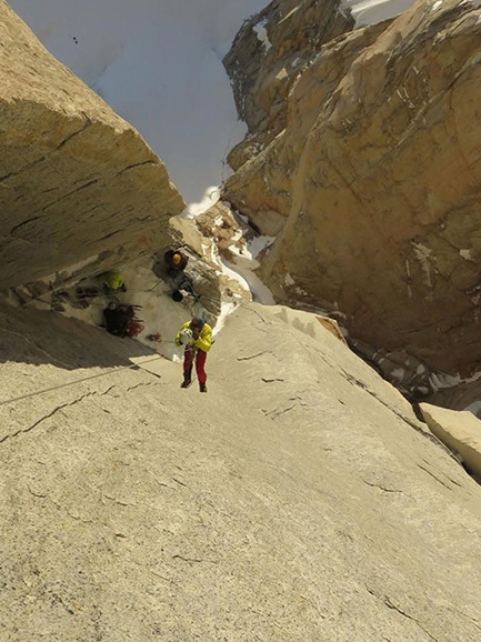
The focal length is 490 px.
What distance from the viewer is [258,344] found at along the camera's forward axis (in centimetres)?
837

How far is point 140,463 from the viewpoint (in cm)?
332

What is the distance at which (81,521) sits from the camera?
8.51ft

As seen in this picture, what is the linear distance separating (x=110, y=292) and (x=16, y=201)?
11.3 ft

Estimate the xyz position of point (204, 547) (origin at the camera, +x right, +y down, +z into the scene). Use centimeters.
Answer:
(-21, 134, 281)

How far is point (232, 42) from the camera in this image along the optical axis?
27942 mm

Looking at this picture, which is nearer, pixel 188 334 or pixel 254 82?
pixel 188 334

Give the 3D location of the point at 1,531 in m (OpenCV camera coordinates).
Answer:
(-1.20, 1.05, 2.31)

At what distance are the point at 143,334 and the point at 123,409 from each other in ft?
13.8

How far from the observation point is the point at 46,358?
4372 mm

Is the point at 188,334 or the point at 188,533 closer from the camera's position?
the point at 188,533

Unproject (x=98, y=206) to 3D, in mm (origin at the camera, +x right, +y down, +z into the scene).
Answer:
(-1470, -1174, 5091)

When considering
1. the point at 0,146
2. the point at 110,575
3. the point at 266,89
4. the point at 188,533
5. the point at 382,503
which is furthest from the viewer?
the point at 266,89

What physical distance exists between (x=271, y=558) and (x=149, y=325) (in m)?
5.82

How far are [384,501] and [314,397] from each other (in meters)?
2.00

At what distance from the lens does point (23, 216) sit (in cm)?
459

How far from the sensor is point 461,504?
212 inches

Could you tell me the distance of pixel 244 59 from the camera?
25.1 metres

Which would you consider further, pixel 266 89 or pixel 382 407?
pixel 266 89

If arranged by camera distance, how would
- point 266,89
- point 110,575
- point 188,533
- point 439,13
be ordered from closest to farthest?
1. point 110,575
2. point 188,533
3. point 439,13
4. point 266,89

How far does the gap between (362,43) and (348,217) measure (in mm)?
4815

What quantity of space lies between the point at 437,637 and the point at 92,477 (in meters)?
2.46

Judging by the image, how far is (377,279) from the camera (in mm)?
13942
